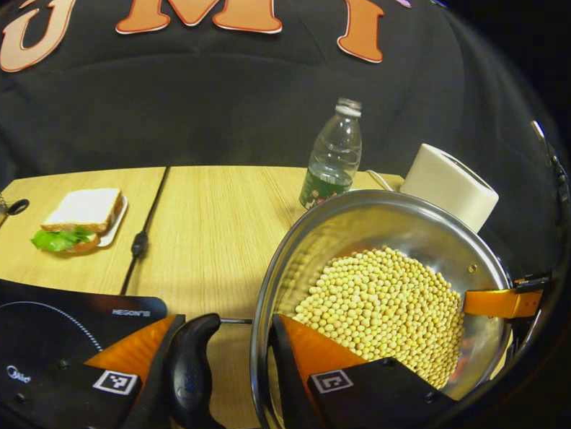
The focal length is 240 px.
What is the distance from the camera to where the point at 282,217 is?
1.200 ft

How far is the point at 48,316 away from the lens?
0.099m

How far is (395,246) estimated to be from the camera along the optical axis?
255mm

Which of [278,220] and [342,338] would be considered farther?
[278,220]

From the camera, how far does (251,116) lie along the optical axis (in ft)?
1.463

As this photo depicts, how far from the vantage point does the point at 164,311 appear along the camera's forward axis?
159mm

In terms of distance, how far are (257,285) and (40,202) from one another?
0.454 metres

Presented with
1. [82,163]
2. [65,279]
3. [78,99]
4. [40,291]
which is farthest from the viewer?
[82,163]

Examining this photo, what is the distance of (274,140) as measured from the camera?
493mm

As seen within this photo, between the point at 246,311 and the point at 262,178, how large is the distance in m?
0.315

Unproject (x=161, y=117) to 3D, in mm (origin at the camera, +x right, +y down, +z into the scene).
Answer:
(-249, -241, 399)

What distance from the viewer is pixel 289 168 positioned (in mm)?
538

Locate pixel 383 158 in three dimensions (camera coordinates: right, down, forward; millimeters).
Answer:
(277, -165, 573)

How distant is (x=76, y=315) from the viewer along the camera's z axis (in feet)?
0.381

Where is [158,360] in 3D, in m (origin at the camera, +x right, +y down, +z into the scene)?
(-0.051, 0.076, 0.072)

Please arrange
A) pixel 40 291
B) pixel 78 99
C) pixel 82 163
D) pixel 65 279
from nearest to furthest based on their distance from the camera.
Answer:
pixel 40 291 < pixel 65 279 < pixel 78 99 < pixel 82 163

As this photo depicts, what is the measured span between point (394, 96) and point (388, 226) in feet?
1.431

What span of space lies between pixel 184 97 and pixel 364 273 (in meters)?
0.470

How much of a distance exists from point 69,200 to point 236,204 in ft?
0.930

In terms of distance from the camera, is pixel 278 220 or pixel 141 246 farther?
pixel 278 220

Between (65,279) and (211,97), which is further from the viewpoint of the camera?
(211,97)

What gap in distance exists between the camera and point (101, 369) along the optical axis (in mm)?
47

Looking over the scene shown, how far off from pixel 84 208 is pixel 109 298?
0.611ft
